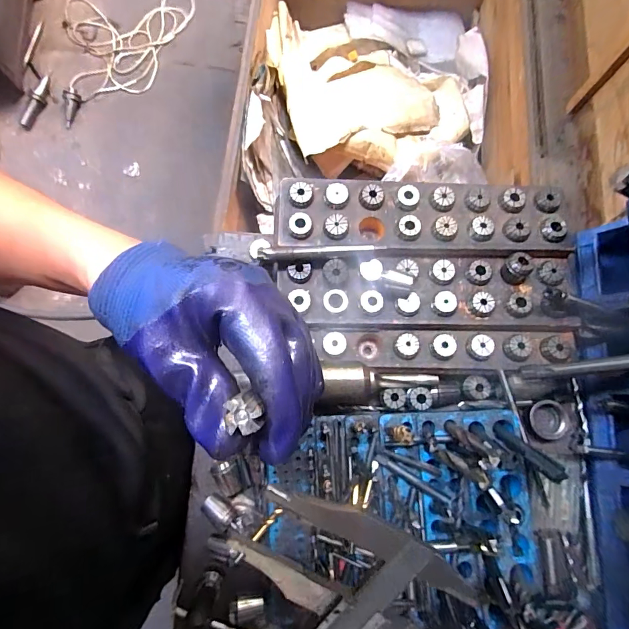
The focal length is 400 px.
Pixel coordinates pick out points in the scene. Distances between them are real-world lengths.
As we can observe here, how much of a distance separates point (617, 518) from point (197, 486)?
1.634 feet

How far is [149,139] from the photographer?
5.002ft

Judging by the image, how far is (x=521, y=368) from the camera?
0.477 m

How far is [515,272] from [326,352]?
0.249 m

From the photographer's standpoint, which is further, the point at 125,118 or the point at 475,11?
the point at 125,118

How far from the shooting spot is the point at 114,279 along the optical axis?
21.2cm

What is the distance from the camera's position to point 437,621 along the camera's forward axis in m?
0.421

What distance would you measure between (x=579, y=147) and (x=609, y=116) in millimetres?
62

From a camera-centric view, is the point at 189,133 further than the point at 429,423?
Yes

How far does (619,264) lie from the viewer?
557 mm

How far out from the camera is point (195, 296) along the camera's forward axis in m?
0.200

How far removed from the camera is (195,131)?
1.521 m

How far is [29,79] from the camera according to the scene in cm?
145.5

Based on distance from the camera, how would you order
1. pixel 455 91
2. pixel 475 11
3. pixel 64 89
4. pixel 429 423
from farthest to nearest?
1. pixel 64 89
2. pixel 475 11
3. pixel 455 91
4. pixel 429 423

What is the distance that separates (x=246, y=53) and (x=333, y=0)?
51.1cm

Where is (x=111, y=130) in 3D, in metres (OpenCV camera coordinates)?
(-0.769, -0.698, 1.500)

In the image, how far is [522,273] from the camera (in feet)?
1.578

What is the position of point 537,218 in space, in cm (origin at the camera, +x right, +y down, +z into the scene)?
(28.0, -12.1, 49.6)

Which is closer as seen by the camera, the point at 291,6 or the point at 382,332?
the point at 382,332

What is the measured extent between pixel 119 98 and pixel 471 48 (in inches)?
48.27

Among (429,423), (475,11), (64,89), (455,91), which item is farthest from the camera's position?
(64,89)

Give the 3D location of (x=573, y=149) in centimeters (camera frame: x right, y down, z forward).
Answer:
(44.8, -28.6, 68.3)

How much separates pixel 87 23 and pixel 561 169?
5.662ft
